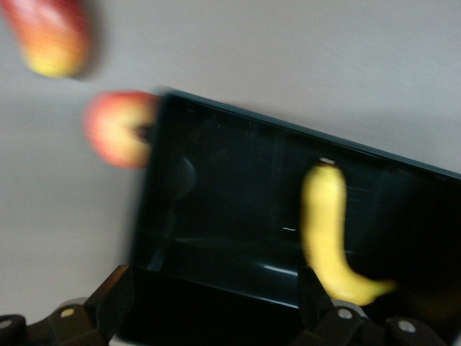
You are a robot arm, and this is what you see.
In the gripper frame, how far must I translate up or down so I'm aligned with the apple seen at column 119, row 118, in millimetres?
up 105
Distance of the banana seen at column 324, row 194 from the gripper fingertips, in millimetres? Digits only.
171
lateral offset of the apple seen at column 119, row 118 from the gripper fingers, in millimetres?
left 87
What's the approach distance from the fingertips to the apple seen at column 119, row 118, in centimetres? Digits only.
8.3
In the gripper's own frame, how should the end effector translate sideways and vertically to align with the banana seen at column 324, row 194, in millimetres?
right 106 / up 32
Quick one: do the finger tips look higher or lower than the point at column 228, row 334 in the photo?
higher
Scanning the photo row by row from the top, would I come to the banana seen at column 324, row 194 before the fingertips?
yes
